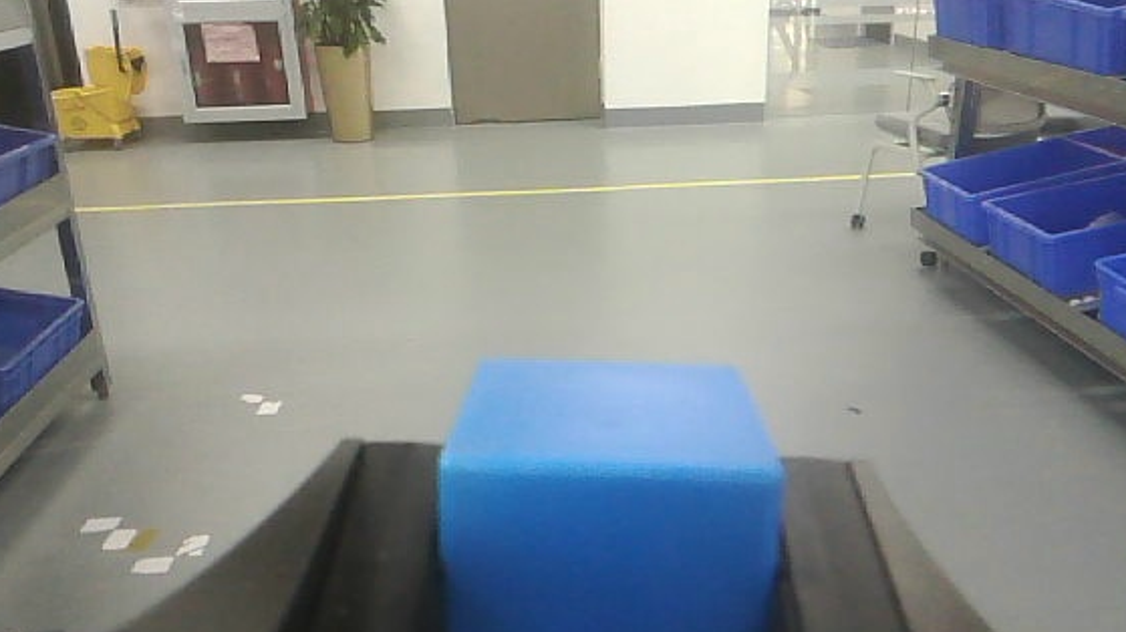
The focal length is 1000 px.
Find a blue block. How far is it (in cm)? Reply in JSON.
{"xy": [611, 492], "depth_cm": 9.2}
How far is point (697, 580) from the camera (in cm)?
9.3
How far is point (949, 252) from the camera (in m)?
2.804
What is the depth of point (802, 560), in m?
0.093
